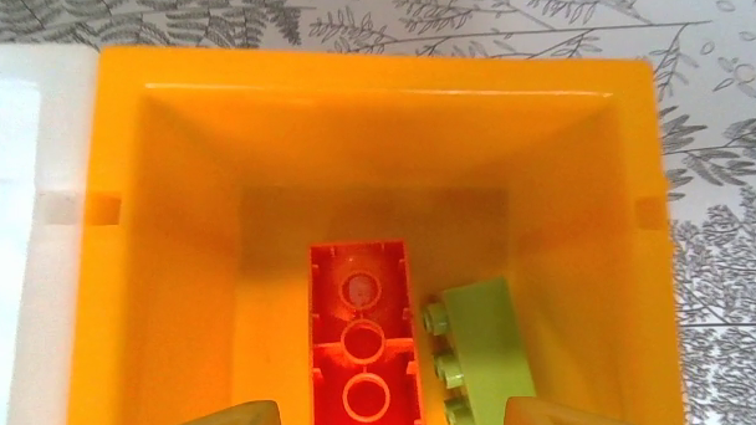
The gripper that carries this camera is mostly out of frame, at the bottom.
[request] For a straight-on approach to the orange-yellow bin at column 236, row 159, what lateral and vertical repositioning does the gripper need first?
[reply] Left: 4.5 centimeters, up: 3.2 centimeters
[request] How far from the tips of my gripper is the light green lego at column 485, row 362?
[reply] 5.2 centimeters
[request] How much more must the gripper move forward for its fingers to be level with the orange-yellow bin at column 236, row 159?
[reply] 7.0 centimeters
